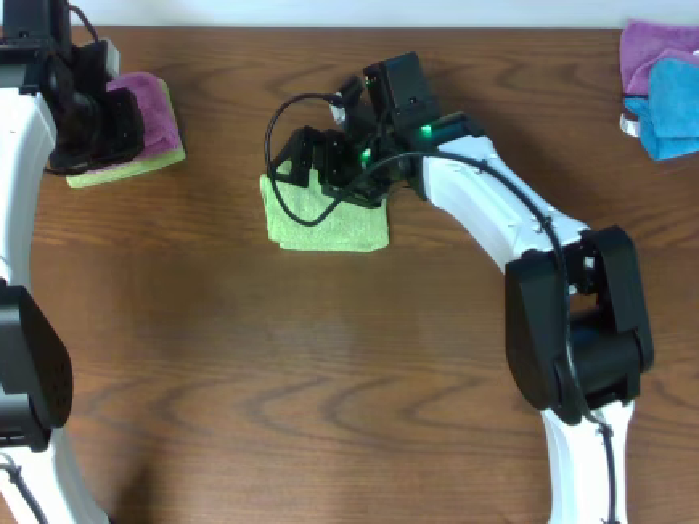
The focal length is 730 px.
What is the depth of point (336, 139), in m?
0.823
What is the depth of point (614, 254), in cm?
52.9
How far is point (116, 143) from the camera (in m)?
0.747
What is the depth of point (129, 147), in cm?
74.3
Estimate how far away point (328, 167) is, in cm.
81.0
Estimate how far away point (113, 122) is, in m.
0.743
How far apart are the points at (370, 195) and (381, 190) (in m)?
0.023
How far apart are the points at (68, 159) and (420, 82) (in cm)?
36.9
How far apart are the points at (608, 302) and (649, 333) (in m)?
0.041
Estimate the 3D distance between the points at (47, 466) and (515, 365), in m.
0.374
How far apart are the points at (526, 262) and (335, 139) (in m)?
0.349
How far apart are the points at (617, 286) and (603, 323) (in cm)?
3.6
